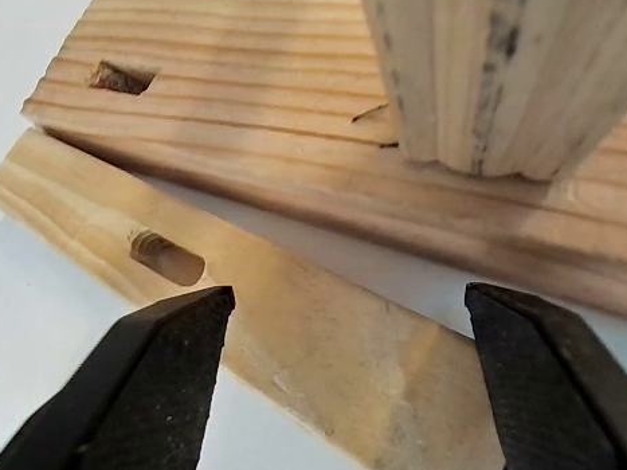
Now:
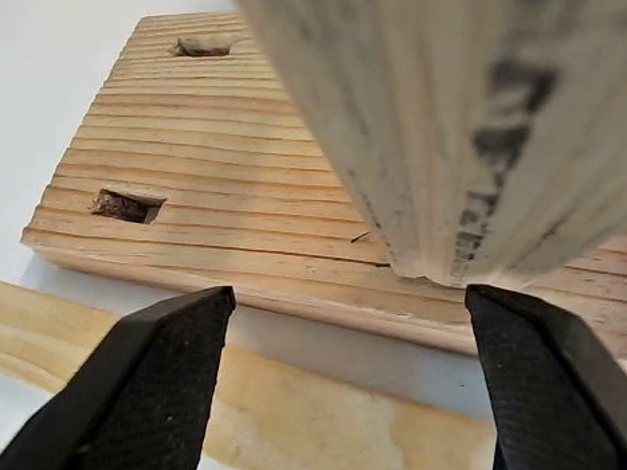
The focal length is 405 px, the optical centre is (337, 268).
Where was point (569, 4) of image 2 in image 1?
moved
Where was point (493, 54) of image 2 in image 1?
moved
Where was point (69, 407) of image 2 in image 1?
on the gripper
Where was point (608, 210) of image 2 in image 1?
moved
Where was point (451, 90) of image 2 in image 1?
moved
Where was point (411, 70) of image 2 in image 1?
moved
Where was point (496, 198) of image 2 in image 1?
moved
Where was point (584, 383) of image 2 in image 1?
on the gripper
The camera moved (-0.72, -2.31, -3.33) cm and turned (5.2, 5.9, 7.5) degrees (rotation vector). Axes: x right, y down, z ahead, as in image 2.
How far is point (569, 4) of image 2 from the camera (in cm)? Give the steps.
Same point in image 1: it moved, so can't triangulate
Estimated depth: about 3.2 cm
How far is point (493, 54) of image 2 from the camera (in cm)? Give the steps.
Same point in image 1: it moved, so can't triangulate
Estimated depth: about 3.7 cm
